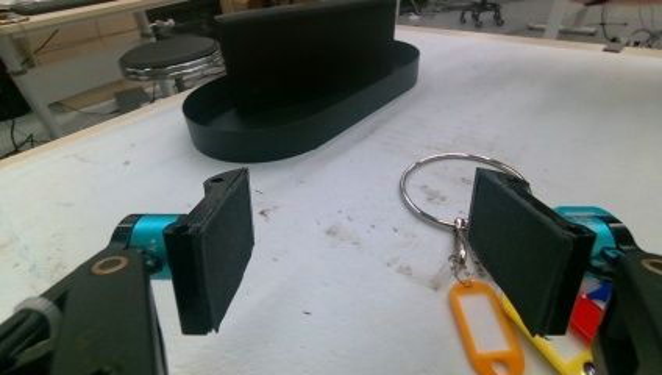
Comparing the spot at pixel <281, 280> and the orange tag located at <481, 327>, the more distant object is the spot at pixel <281, 280>.
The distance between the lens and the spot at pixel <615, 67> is 40.0cm.
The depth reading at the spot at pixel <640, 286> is 5.9cm.
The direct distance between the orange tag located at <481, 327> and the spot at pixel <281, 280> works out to 10.1cm.
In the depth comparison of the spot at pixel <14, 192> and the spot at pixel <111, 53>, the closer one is the spot at pixel <14, 192>.
